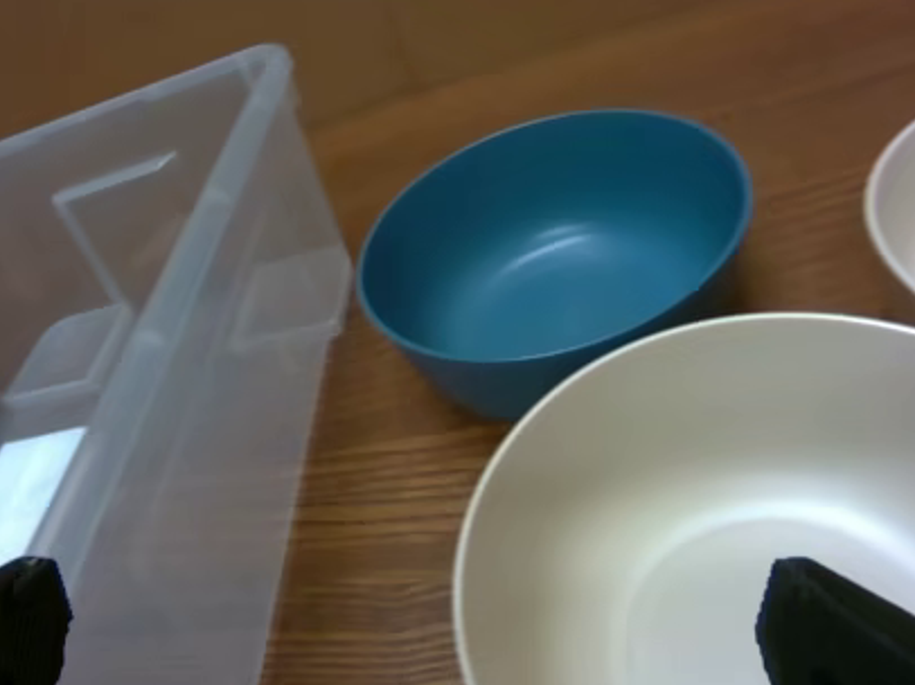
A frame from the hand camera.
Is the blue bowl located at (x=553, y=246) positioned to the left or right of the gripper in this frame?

Easy: right.

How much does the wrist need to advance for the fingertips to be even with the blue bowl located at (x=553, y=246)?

The blue bowl located at (x=553, y=246) is 29.8 centimeters ahead.

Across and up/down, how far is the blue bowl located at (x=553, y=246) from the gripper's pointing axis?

To center the blue bowl located at (x=553, y=246) on the tool axis, the gripper moves 7.7 centimeters to the right and 4.7 centimeters down.

